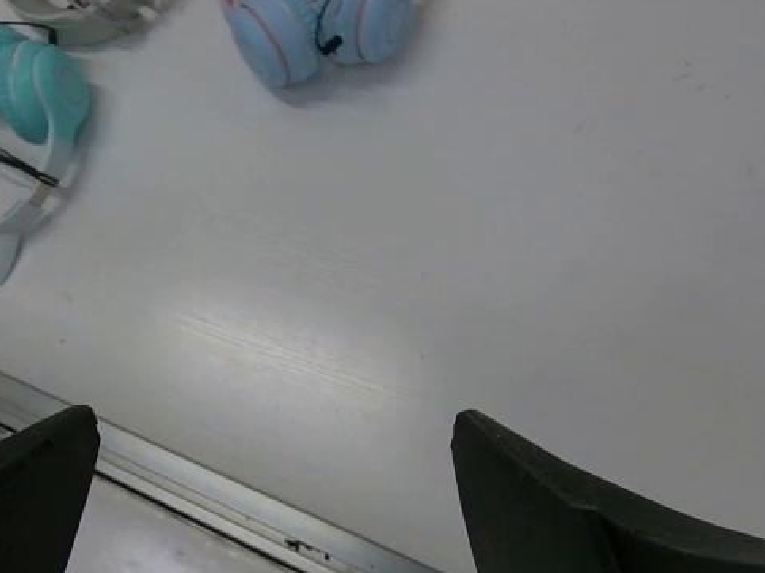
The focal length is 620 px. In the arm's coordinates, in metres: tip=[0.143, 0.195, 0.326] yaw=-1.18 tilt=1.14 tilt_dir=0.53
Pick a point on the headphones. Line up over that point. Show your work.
Headphones: pixel (361, 16)
Spot straight below the gripper: (415, 475)
Error right in the picture ~ -0.017 m
Error up in the picture ~ 0.331 m
Picture right, in the arm's axes = (cos(yaw), sin(yaw)) = (cos(-1.18), sin(-1.18)) = (0.381, -0.925)
Picture up, in the arm's axes = (-sin(yaw), cos(yaw)) = (0.925, 0.381)
Move = error right * picture right + error up * picture up = -0.017 * (0.381, -0.925) + 0.331 * (0.925, 0.381) = (0.300, 0.142) m
New position = tip + move = (0.143, 0.195) + (0.300, 0.142) = (0.443, 0.337) m
Length of the move = sqrt(0.300**2 + 0.142**2) = 0.332 m
Lined up before the move (within 0.02 m)? 0.332 >= 0.02, so no
